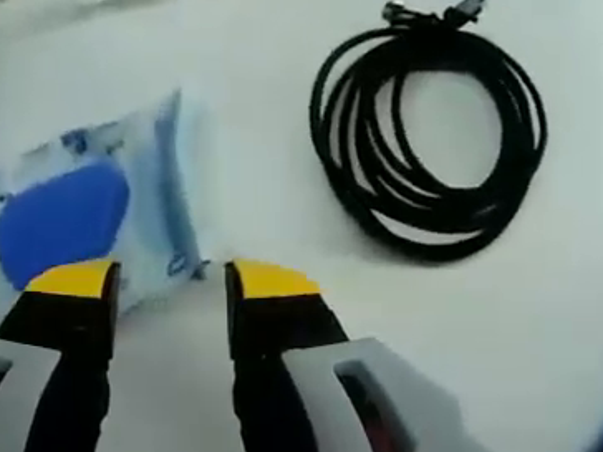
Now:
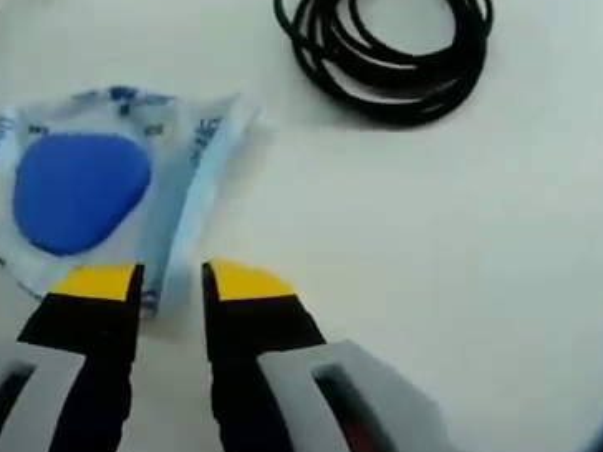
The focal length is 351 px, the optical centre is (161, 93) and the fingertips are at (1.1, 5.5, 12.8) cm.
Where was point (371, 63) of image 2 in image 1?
[411, 192]
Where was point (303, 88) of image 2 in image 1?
[333, 208]
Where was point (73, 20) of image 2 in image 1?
[66, 59]
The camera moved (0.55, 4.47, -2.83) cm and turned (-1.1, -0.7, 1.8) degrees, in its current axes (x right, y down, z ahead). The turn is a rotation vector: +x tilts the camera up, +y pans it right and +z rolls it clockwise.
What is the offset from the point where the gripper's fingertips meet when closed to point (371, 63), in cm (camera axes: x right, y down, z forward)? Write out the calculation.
In image 1: (411, 192)
Lens distortion: too large to triangulate
Estimated depth ~ 13.3 cm
Right of the camera ~ 9.1 cm
Down from the camera ~ -1.3 cm
Offset = (right, down, depth) - fingertips = (9.1, -1.3, 13.3) - (1.1, 5.5, 12.8) = (8.0, -6.8, 0.5) cm
Between the fingers? no
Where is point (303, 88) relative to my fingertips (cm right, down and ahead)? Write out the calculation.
In image 1: (333, 208)
Lens distortion: too large to triangulate
Estimated depth ~ 15.7 cm
Right of the camera ~ 6.7 cm
Down from the camera ~ -0.3 cm
Offset = (right, down, depth) - fingertips = (6.7, -0.3, 15.7) - (1.1, 5.5, 12.8) = (5.6, -5.8, 2.9) cm
Between the fingers? no
